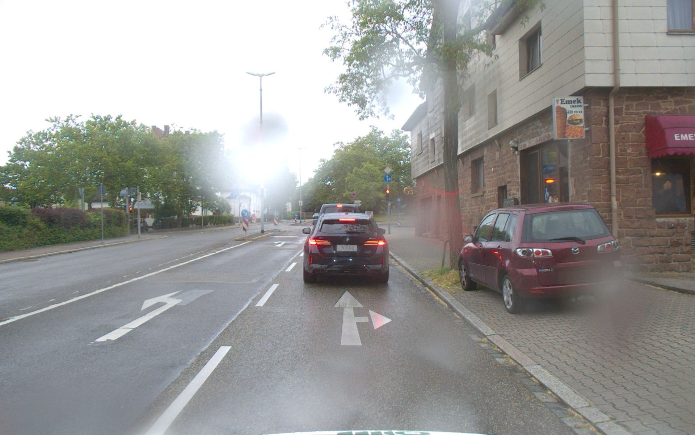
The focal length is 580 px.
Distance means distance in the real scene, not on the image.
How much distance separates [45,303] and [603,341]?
850 cm

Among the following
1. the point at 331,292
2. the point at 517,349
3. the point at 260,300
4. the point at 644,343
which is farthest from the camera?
the point at 331,292

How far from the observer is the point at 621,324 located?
293 inches

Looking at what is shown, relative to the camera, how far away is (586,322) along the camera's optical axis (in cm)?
774

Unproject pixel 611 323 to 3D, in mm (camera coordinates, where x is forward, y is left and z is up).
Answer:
(7521, -3329, -1347)

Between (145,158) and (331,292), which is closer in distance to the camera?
(331,292)

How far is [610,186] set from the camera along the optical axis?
41.1 ft

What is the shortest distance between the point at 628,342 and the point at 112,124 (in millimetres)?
64758

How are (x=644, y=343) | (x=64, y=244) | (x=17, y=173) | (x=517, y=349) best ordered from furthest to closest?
(x=17, y=173), (x=64, y=244), (x=517, y=349), (x=644, y=343)

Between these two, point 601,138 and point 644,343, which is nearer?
point 644,343

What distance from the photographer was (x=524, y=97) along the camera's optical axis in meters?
15.9

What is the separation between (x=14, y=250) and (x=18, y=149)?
1610 inches

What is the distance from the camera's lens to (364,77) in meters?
15.1

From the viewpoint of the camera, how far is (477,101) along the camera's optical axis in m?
20.6

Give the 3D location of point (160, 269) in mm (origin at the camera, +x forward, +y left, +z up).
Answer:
(15391, 5063, -1394)

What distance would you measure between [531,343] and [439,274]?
5.09 m

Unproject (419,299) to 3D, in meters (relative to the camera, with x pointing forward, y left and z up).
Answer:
(10.27, -1.17, -1.43)

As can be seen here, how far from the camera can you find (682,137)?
11.9 m

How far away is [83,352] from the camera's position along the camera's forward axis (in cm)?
639

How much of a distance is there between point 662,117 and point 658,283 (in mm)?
3799

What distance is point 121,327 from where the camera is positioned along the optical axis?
25.4 feet

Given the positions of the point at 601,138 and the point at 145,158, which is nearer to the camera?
the point at 601,138

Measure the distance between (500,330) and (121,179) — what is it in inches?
2476
